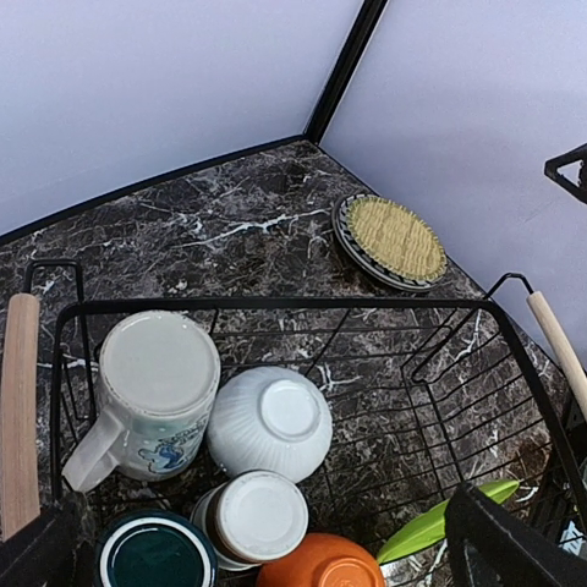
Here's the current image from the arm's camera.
**Should the jaws be shifted right to match up with the patterned mug at (158, 378)? (Y/N)**
N

**What's the range from the camera to the patterned mug at (158, 378)? Answer in cm.**
24 cm

**Report the depth value at the white bowl at (269, 422). Answer in cm.**
32 cm

